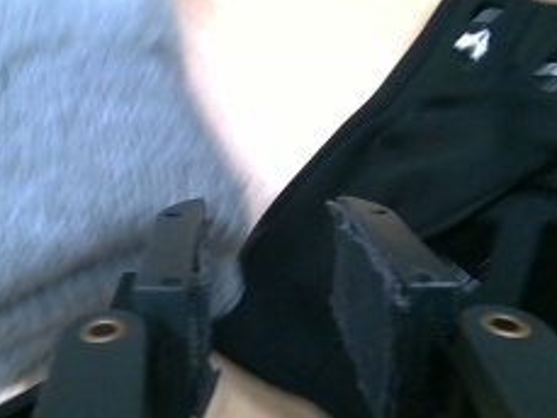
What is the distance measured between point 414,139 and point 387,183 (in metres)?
0.02

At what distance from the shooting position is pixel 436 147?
0.600ft

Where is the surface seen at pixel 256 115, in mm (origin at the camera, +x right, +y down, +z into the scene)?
(-9, -36, 204)

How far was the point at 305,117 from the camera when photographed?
0.20 m

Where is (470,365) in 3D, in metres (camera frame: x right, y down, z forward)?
(0.023, 0.019, 0.066)

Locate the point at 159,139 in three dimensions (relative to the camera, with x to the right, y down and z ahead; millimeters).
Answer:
(-28, -16, 123)

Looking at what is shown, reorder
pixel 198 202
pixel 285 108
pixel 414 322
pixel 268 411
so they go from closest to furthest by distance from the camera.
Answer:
pixel 414 322 < pixel 198 202 < pixel 268 411 < pixel 285 108

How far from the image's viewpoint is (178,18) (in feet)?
0.74

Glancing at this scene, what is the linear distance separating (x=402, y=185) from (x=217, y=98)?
80 millimetres

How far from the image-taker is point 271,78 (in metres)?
0.21

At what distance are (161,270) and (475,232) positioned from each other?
12.1cm

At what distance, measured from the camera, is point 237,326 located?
15.3 cm

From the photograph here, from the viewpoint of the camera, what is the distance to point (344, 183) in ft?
0.60

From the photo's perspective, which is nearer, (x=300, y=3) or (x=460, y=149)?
(x=460, y=149)

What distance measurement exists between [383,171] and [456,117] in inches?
1.27

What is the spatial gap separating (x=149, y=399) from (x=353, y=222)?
4.8 cm

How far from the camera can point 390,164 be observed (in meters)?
0.18

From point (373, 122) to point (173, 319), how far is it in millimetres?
140

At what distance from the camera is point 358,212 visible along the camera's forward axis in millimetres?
98

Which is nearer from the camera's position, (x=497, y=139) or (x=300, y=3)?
(x=497, y=139)

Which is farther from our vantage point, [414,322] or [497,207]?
[497,207]

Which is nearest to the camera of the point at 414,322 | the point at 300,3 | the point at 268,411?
the point at 414,322

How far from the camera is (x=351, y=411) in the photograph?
0.15 meters
